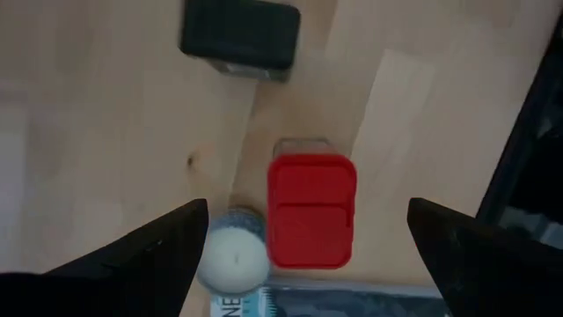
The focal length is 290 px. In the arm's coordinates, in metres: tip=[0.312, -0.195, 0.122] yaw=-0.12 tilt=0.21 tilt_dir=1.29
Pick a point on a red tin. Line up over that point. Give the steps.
Red tin: pixel (311, 210)
Spot straight below the gripper: (301, 187)
Offset right in the image ~ 0.006 m
Offset up in the image ~ -0.012 m
Image right, in the arm's axes = (cos(yaw), sin(yaw)) = (cos(-0.12), sin(-0.12)) = (0.993, -0.120)
Image up, in the arm's axes = (-sin(yaw), cos(yaw)) = (0.120, 0.993)
Move = offset right * image right + offset up * image up = 0.006 * (0.993, -0.120) + (-0.012) * (0.120, 0.993) = (0.005, -0.013) m
New position = tip + move = (0.312, -0.195) + (0.005, -0.013) = (0.317, -0.208) m
Length of the move = sqrt(0.005**2 + (-0.013)**2) = 0.014 m
Lined up to begin with (within 0.02 m)? 0.014 < 0.02, so yes
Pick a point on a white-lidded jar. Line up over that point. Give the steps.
White-lidded jar: pixel (234, 258)
Spot straight below the gripper: (301, 187)
Offset right in the image ~ -0.045 m
Offset up in the image ~ -0.064 m
Image right, in the arm's axes = (cos(yaw), sin(yaw)) = (cos(-0.12), sin(-0.12)) = (0.993, -0.120)
Image up, in the arm's axes = (-sin(yaw), cos(yaw)) = (0.120, 0.993)
Move = offset right * image right + offset up * image up = -0.045 * (0.993, -0.120) + (-0.064) * (0.120, 0.993) = (-0.052, -0.058) m
New position = tip + move = (0.312, -0.195) + (-0.052, -0.058) = (0.260, -0.253) m
Length of the move = sqrt((-0.052)**2 + (-0.058)**2) = 0.078 m
Lined up to begin with (within 0.02 m)? 0.078 >= 0.02, so no
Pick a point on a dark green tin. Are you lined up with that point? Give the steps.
Dark green tin: pixel (241, 33)
Spot straight below the gripper: (301, 187)
Offset right in the image ~ -0.028 m
Offset up in the image ~ 0.076 m
Image right, in the arm's axes = (cos(yaw), sin(yaw)) = (cos(-0.12), sin(-0.12)) = (0.993, -0.120)
Image up, in the arm's axes = (-sin(yaw), cos(yaw)) = (0.120, 0.993)
Move = offset right * image right + offset up * image up = -0.028 * (0.993, -0.120) + 0.076 * (0.120, 0.993) = (-0.019, 0.079) m
New position = tip + move = (0.312, -0.195) + (-0.019, 0.079) = (0.293, -0.116) m
Length of the move = sqrt((-0.019)**2 + 0.079**2) = 0.081 m
Lined up (within 0.02 m)? 0.081 >= 0.02, so no
